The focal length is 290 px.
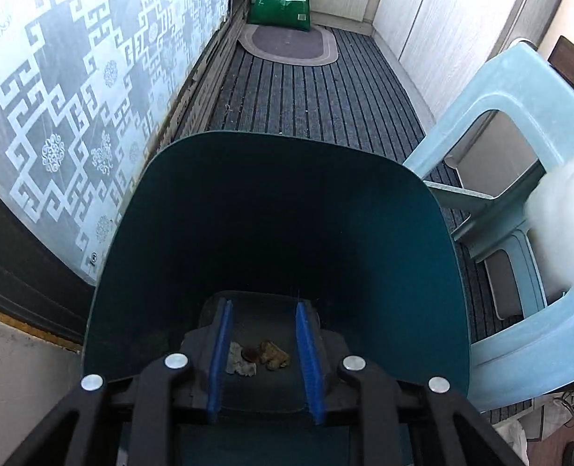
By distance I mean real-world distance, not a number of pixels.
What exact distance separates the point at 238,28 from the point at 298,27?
12.15 inches

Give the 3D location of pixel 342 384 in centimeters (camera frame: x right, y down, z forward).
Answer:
(1.7, 4.3, 7.3)

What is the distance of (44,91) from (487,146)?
2.569 feet

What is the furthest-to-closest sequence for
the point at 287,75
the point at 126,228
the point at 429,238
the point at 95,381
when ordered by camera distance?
the point at 287,75
the point at 429,238
the point at 126,228
the point at 95,381

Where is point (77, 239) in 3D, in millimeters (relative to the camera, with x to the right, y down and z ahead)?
(-186, 5, 208)

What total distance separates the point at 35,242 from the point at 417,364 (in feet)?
0.98

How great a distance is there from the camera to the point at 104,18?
163 millimetres

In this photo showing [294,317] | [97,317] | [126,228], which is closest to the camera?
[97,317]

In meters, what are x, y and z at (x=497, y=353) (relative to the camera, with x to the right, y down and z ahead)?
(0.156, 0.086, 0.155)

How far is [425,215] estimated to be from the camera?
213mm

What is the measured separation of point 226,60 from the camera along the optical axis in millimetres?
709

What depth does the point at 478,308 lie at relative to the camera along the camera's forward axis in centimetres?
49.1

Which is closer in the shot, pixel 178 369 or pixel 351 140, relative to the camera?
pixel 178 369

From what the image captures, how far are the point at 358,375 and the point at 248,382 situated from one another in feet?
1.10

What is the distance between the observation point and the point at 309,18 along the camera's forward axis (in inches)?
38.94

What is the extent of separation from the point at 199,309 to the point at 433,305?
30.2cm

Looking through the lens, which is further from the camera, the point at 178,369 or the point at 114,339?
the point at 114,339

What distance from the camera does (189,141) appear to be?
19.3cm

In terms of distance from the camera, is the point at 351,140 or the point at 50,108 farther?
the point at 351,140

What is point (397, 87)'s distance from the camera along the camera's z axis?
877mm

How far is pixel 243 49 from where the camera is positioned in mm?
836

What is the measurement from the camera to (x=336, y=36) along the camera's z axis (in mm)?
1044

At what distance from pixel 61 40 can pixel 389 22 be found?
1.23 metres
